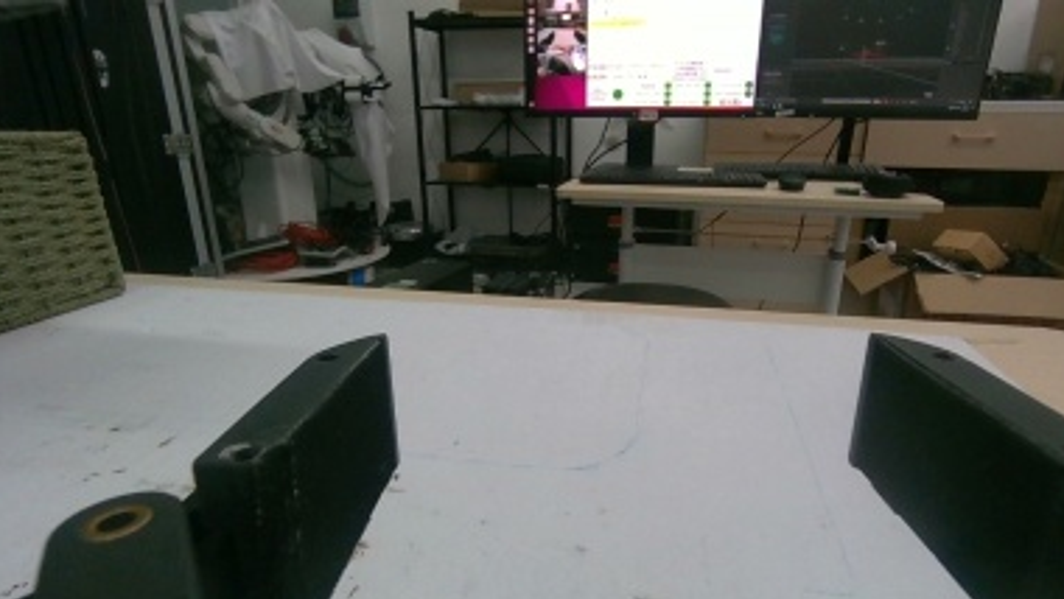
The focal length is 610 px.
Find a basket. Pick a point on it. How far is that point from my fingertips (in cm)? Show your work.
Where the fingertips would meet: pixel (615, 370), depth ~ 11.2 cm
Basket: pixel (40, 222), depth ~ 40.6 cm
Ahead = object depth - fingertip depth = 40.6 - 11.2 = 29.4 cm
Right of the fingertips ~ -36.3 cm
Down from the fingertips ~ -8.2 cm
Straight-line distance = sqrt(ahead**2 + right**2 + down**2) = sqrt(29.4**2 + (-36.3)**2 + (-8.2)**2) = 47.4 cm
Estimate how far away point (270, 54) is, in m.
2.60
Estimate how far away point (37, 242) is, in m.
0.41
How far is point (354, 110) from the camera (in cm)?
294.8
